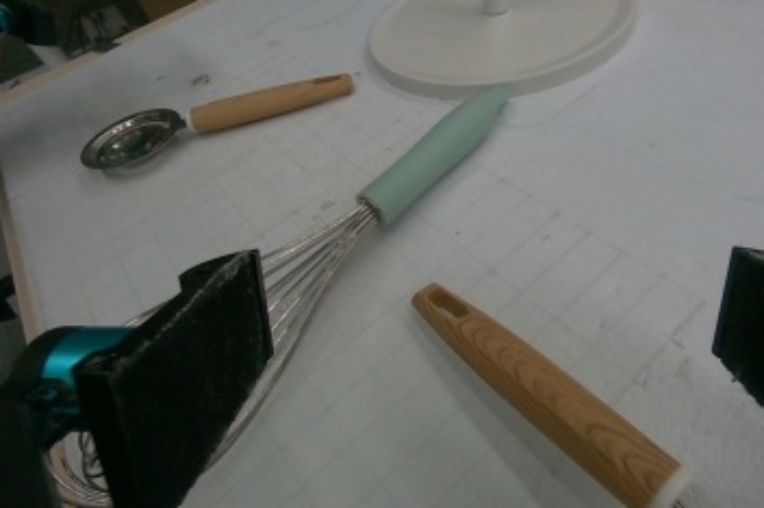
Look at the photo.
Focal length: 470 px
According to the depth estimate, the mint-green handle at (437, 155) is twenty-six centimetres from the camera.
